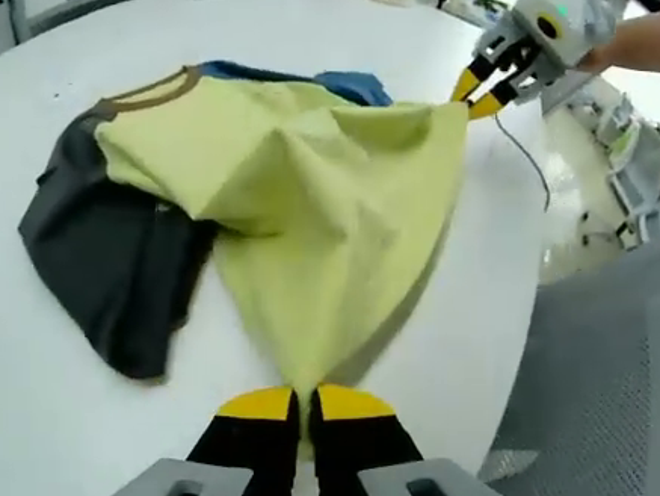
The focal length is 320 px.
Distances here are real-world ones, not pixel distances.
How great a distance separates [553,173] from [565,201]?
38.0 centimetres

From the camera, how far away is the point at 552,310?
0.754 ft

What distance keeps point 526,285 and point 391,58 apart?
474mm

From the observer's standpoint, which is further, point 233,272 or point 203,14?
point 203,14

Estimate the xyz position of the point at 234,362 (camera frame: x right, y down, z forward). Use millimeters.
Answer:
(-52, 64, 166)

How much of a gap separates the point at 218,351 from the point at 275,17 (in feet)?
2.333

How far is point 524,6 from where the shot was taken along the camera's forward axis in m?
0.180

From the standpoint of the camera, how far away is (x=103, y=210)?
0.637 ft

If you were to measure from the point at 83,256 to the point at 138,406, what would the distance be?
4.28 inches

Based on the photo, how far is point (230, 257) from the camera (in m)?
0.198

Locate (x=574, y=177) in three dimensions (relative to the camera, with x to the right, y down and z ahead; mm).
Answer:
(2341, -638, 2341)

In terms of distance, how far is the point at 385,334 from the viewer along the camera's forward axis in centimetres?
19.6

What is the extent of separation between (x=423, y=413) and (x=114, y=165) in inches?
11.32

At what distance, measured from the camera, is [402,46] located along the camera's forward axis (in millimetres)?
599

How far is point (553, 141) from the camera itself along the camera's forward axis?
2.709 meters

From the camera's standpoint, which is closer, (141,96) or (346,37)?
(141,96)

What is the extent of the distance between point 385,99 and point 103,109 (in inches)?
13.53

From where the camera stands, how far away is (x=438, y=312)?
0.214m

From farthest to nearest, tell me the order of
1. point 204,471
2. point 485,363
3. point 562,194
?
point 562,194
point 485,363
point 204,471

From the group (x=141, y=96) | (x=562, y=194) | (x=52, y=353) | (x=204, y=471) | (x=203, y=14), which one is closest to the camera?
(x=204, y=471)

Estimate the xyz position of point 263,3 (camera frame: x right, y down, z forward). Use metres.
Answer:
(-0.167, -0.656, 0.667)

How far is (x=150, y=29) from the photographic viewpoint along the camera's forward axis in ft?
1.497

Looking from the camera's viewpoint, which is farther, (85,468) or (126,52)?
(126,52)
